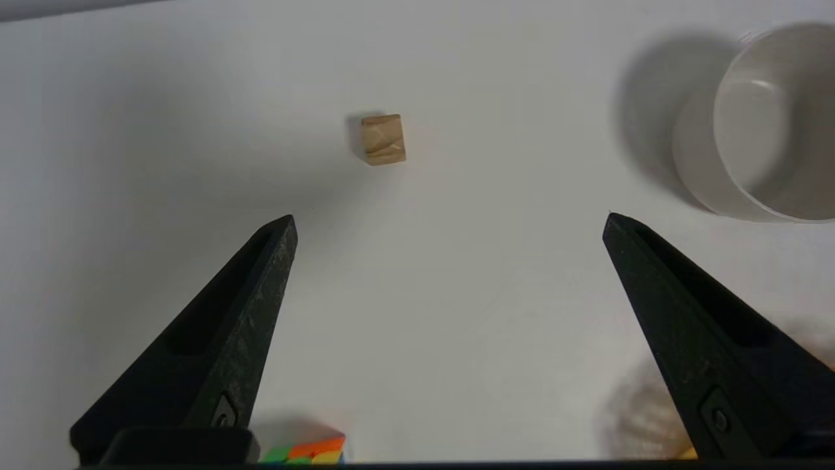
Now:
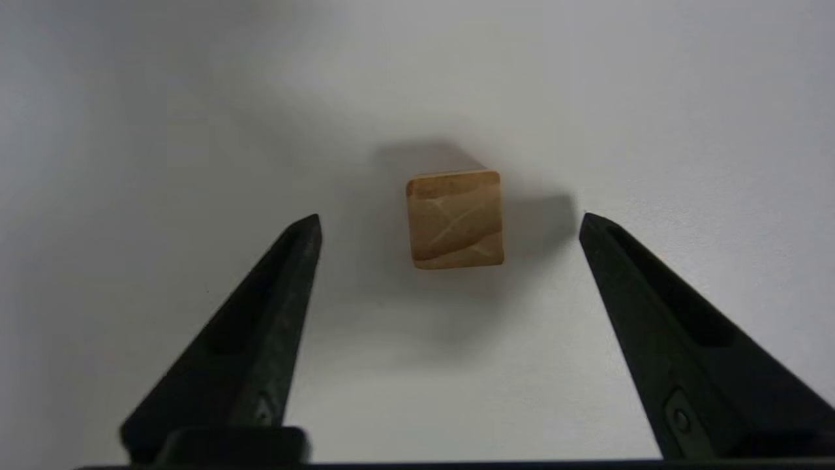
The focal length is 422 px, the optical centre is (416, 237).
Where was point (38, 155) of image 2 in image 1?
[179, 134]
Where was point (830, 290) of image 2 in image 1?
[566, 175]
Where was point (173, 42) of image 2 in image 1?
[252, 79]
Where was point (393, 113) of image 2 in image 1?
[356, 106]
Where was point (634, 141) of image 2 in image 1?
[467, 113]
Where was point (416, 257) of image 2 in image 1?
[370, 155]
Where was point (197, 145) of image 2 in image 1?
[262, 125]
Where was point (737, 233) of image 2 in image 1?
[520, 151]
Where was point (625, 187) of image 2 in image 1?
[465, 133]
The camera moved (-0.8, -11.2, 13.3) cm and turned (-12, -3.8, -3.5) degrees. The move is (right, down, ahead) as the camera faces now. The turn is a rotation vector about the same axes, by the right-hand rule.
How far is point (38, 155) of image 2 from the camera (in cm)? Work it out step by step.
Same point in image 1: (179, 134)
Lens distortion: small
Without the rotation = (179, 134) rotated by (12, 3.8, 3.5) degrees = (207, 25)
Parallax in x = 207 - 38 = 169 px
Pixels from centre = 207 - 416 = -209 px
Depth = (focal length * move right - pixels from centre * move ahead) / parallax = (422 * (-0.8) - (-209) * 13.3) / 169 = (-337.6 - (-2779.7)) / 169 = 2442.1 / 169 = 14.5 cm
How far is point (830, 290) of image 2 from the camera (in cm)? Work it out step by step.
Same point in image 1: (566, 175)
Lens distortion: small
Without the rotation = (566, 175) rotated by (12, 3.8, 3.5) degrees = (614, 89)
Parallax in x = 614 - 830 = -216 px
Pixels from centre = 614 - 416 = 198 px
Depth = (focal length * move right - pixels from centre * move ahead) / parallax = (422 * (-0.8) - 198 * 13.3) / (-216) = (-337.6 - 2633.4) / (-216) = -2971 / (-216) = 13.8 cm
